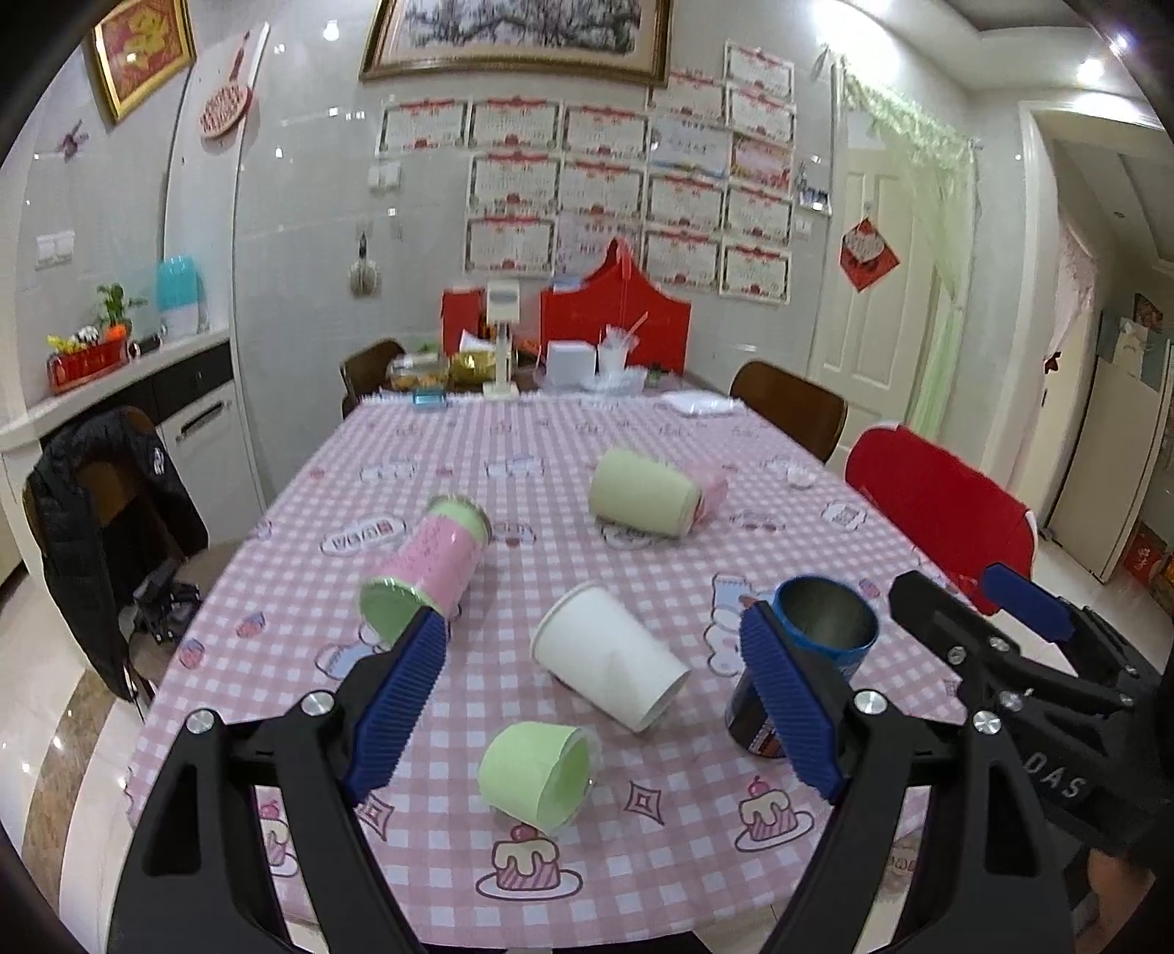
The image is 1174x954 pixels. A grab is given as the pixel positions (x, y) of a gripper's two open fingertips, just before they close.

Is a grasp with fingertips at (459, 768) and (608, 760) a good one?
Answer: Yes

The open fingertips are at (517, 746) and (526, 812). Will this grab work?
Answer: No

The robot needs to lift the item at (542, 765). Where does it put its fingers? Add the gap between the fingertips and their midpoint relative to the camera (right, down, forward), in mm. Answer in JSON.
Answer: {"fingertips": [[459, 765], [604, 768]], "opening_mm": 76, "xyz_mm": [-31, 146, 204]}

